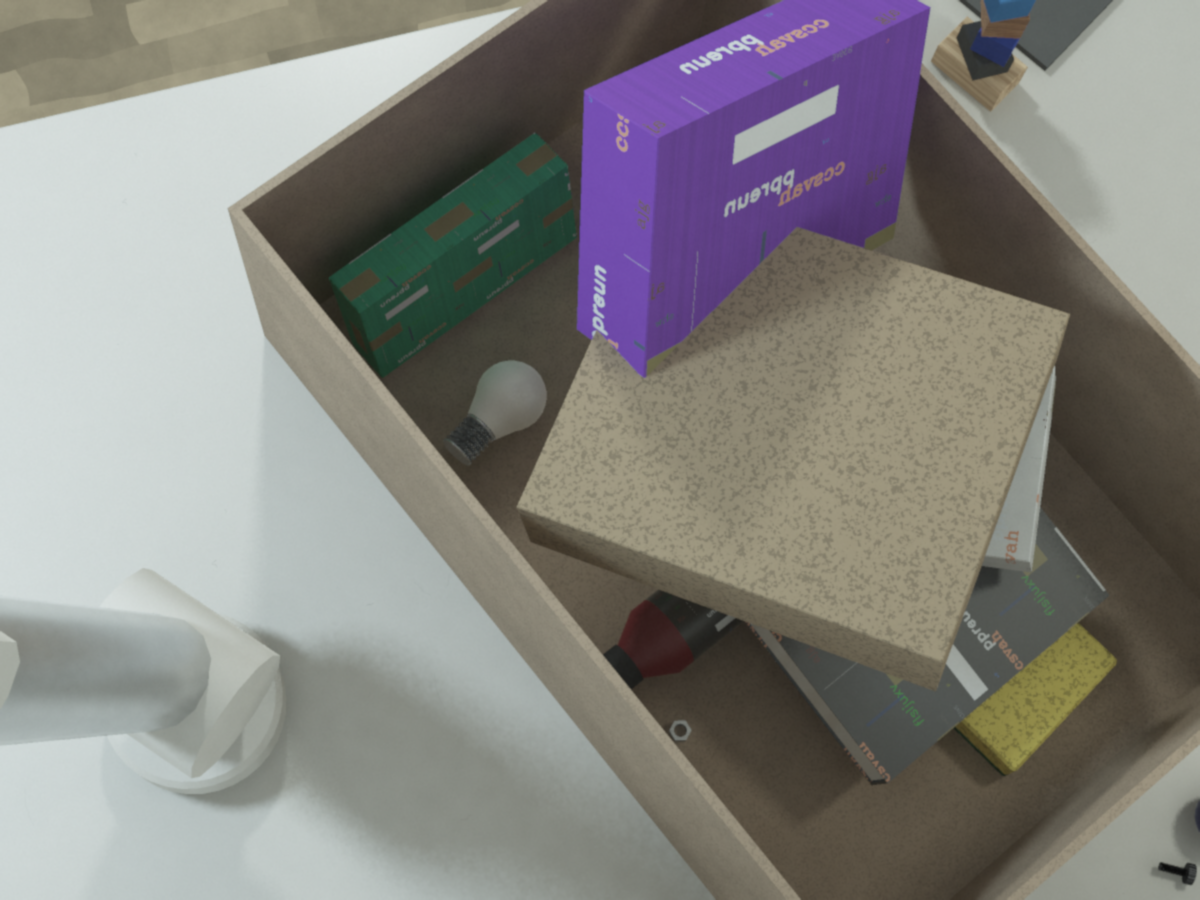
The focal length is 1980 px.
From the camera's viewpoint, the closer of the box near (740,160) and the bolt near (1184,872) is the box.
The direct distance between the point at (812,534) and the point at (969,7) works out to 0.56 m.
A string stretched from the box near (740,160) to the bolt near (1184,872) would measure 0.57 m.
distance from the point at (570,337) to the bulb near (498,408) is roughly 0.09 m
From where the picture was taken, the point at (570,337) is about 1.40 m away.
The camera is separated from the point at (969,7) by 1.50 m.
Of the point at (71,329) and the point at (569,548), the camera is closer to the point at (569,548).
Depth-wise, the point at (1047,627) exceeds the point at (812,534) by 0.17 m.
